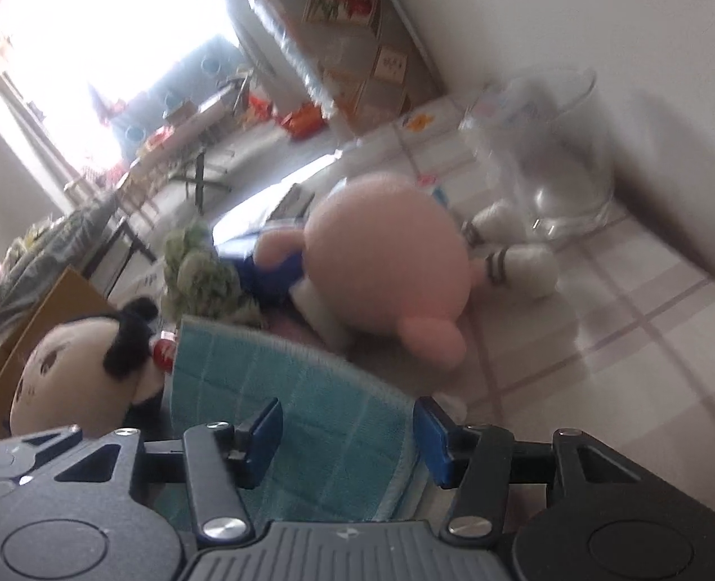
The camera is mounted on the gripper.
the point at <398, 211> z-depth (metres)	0.186
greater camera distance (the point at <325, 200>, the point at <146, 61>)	point at <146, 61>
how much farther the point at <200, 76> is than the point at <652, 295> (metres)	3.151
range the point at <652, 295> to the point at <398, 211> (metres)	0.119
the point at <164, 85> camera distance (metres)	3.270
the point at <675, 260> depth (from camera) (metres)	0.152
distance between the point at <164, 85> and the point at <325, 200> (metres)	3.996
